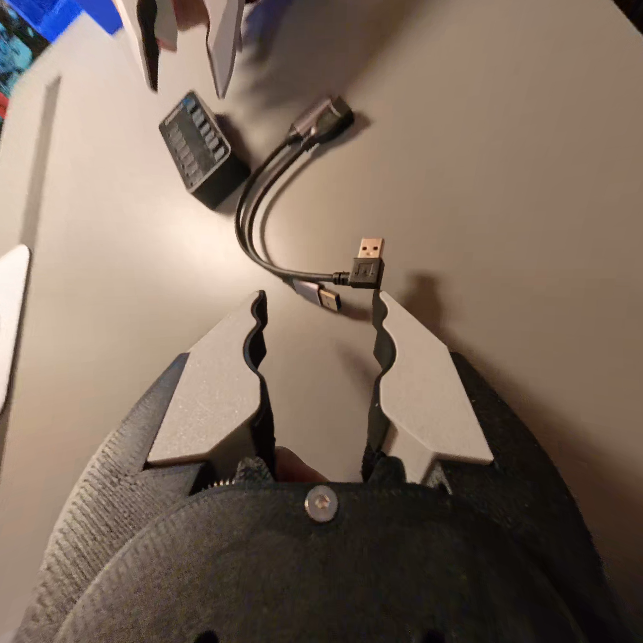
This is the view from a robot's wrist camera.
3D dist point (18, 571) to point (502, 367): 41cm
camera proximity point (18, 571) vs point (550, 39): point (550, 39)
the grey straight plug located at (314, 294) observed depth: 16cm
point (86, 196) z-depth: 33cm
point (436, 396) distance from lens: 8cm
